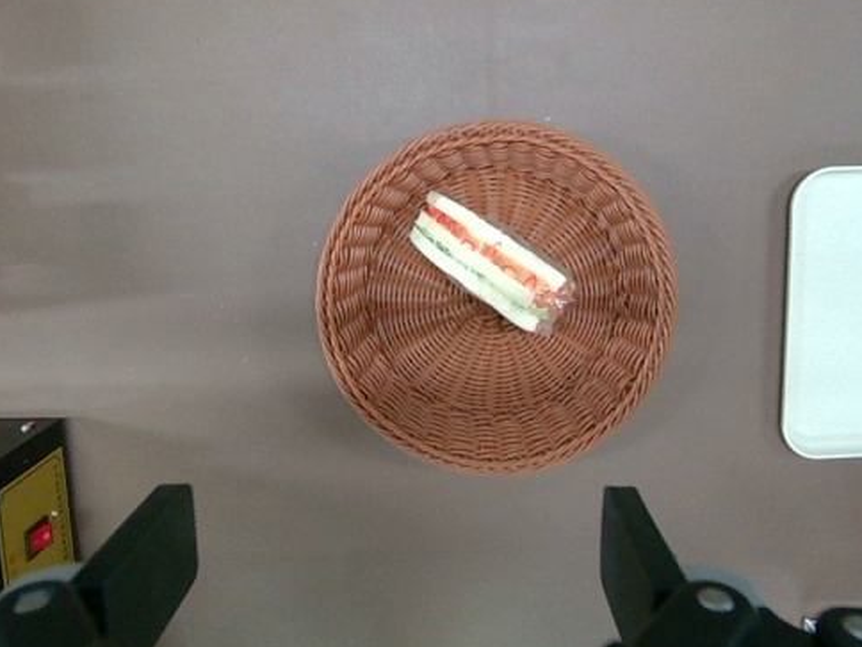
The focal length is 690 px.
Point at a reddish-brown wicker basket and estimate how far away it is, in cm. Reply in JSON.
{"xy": [479, 394], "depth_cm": 61.7}
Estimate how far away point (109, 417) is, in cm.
63.6
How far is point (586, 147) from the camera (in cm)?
53.8
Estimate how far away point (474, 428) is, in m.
0.607
